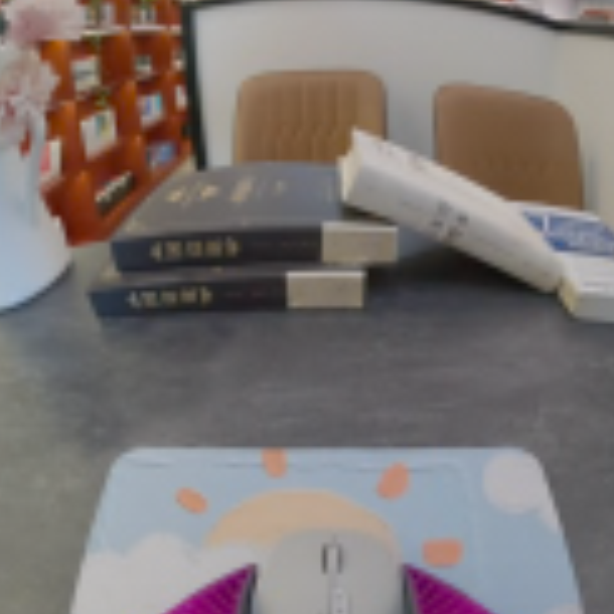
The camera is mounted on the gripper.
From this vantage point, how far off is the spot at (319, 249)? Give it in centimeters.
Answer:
In camera coordinates, the spot at (319, 249) has a depth of 34.6 cm.
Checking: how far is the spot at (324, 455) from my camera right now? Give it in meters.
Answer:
Seen from the camera, the spot at (324, 455) lies at a depth of 0.234 m.
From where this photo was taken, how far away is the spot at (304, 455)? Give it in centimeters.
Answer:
From the lens, the spot at (304, 455) is about 23.5 cm away.
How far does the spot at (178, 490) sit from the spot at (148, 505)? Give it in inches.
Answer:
Going straight from the spot at (148, 505) to the spot at (178, 490) covers 0.8 in.
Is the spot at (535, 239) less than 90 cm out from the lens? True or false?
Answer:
True
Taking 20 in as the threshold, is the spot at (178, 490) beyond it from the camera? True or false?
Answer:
False
